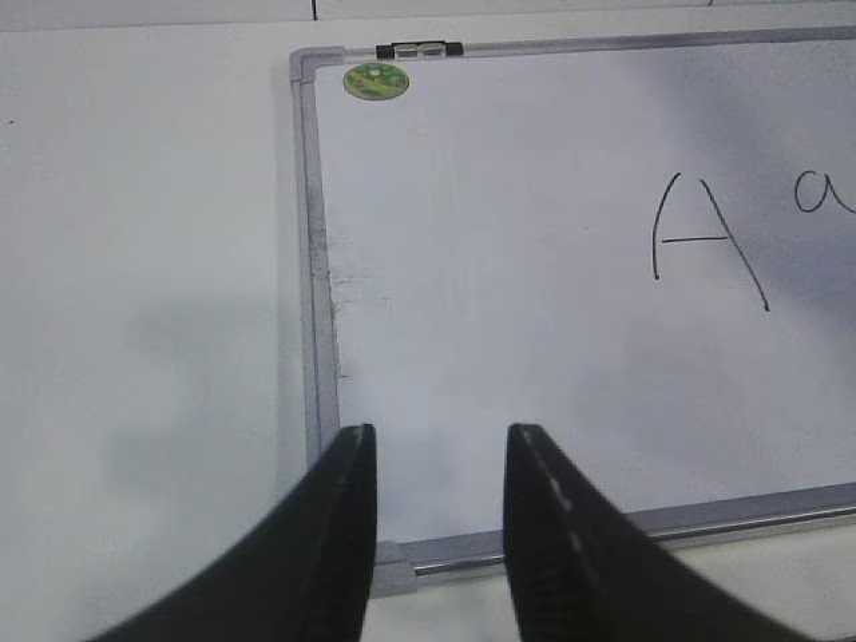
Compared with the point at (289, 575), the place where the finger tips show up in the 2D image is higher.
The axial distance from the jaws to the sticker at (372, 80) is 44 centimeters.
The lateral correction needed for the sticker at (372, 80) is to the left.
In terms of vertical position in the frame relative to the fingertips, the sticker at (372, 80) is further up.
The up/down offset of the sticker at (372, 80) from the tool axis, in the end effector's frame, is 5 centimeters up.
